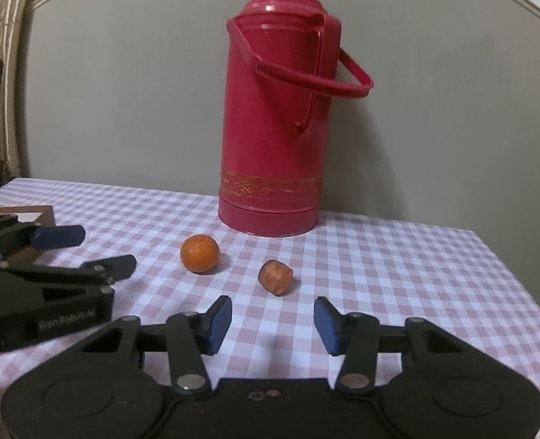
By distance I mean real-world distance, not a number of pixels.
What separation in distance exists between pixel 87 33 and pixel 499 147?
924 millimetres

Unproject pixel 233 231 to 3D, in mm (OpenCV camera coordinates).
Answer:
(-51, 16, 380)

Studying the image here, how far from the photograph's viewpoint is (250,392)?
5.2 centimetres

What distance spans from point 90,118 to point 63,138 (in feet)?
0.401

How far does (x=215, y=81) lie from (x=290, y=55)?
21.7 cm

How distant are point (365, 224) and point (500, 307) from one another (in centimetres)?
25.2

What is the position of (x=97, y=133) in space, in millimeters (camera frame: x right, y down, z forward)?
(-394, -202, 527)

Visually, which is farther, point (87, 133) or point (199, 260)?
point (87, 133)

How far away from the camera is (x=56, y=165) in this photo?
0.581 m

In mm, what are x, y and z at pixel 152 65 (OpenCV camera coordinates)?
(-232, -307, 454)

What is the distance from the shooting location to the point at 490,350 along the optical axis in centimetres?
18.6

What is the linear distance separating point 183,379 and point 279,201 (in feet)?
1.021

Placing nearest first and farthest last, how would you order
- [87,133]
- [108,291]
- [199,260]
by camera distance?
[108,291]
[199,260]
[87,133]

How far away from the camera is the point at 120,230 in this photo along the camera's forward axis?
354 millimetres

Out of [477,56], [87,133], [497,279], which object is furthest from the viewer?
[87,133]

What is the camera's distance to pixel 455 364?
53 mm

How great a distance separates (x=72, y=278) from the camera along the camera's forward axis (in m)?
0.124

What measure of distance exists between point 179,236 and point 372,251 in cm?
25.9

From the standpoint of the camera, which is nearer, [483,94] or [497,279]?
[497,279]

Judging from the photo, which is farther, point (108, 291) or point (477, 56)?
point (477, 56)

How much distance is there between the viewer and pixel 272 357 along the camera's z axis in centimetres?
19.4

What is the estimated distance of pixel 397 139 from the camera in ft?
1.436

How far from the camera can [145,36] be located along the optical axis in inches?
16.97
